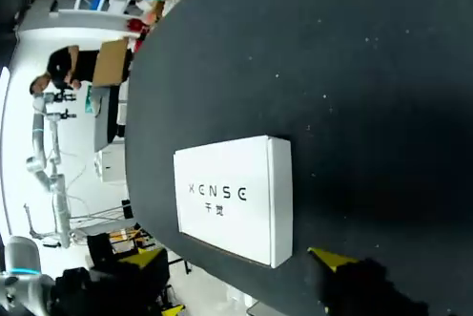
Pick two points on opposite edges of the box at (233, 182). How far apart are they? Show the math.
Actual size ≈ 14.8 cm
Endpoints: (233, 140), (233, 254)
Apparent size = 254 − 140 = 114 px
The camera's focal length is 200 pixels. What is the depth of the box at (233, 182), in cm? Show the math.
Depth = focal length × actual size / apparent size = 200 × 14.8 / 114 = 26.0 cm
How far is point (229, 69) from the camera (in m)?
0.283
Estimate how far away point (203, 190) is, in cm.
28.6
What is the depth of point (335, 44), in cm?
16.6
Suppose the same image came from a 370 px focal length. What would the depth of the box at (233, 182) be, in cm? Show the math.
Depth = focal length × actual size / apparent size = 370 × 14.8 / 114 = 48.0 cm
